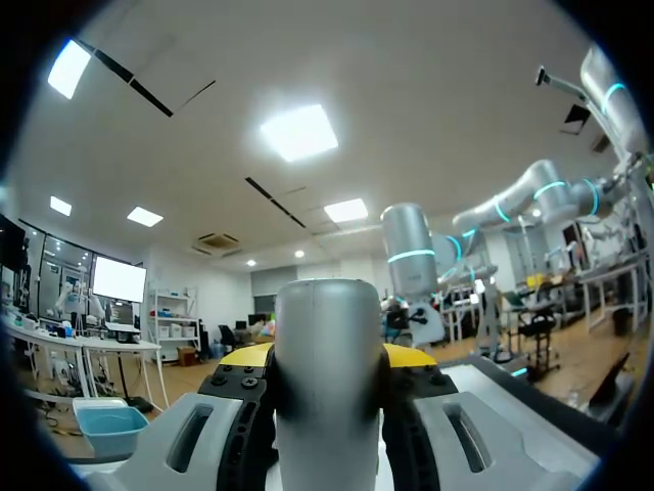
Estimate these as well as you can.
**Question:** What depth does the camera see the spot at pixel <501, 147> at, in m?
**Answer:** 1.933

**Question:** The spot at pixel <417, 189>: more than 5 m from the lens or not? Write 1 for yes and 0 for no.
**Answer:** 0

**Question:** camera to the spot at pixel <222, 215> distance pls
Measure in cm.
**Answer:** 314.3

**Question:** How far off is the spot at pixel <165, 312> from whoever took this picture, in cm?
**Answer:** 324.4

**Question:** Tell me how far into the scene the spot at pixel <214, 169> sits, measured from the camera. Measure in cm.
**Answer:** 212.2

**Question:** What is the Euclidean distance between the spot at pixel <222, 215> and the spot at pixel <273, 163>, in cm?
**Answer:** 148.5

